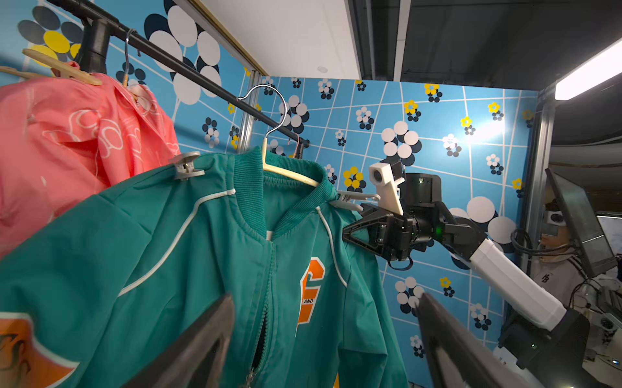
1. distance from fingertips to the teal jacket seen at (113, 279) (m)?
0.193 m.
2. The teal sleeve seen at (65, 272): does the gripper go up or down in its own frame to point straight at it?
Down.
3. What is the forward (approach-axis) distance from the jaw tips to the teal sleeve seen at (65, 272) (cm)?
6.1 cm.
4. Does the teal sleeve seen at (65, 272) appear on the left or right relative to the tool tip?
Left.
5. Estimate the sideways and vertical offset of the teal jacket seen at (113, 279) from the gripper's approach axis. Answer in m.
Left 0.172 m, down 0.060 m.
